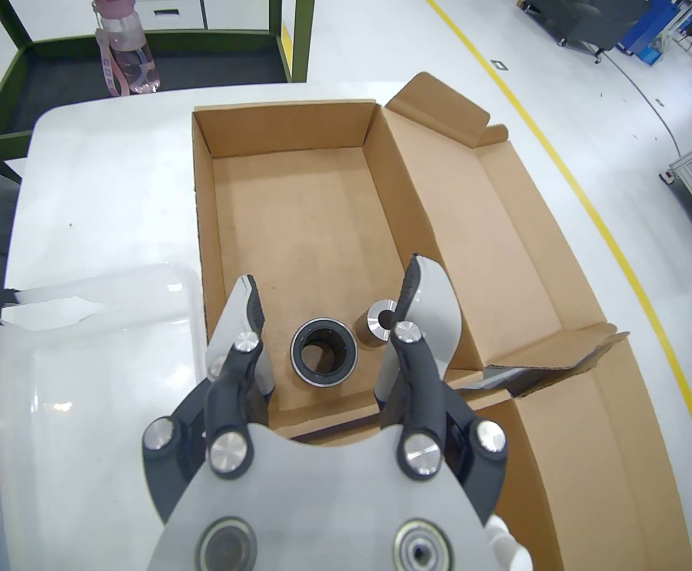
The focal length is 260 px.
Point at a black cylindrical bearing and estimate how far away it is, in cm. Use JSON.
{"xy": [327, 333], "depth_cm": 21.7}
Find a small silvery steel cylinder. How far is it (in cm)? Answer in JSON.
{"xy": [373, 326], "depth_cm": 22.8}
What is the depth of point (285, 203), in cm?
31.6
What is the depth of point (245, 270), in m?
0.280
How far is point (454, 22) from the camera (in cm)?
189.3
